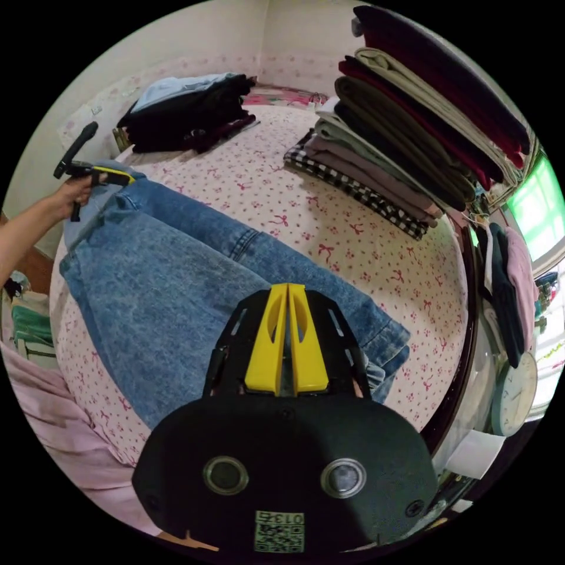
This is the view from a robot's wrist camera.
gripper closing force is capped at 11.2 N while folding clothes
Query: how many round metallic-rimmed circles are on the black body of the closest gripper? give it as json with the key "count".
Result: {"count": 2}
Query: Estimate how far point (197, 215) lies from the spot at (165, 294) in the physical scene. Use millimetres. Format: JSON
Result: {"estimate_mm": 150}
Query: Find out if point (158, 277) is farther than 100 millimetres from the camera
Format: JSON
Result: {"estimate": true}
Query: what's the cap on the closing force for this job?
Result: 11.2 N
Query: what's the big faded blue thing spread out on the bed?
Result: it's a piece of denim clothing that looks like a pair of jeans.
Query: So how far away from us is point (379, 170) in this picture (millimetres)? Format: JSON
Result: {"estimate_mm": 290}
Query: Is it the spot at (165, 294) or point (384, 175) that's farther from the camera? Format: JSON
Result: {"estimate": "point (384, 175)"}
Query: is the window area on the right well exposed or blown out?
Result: it's very bright and looks blown out compared with the rest of the room.
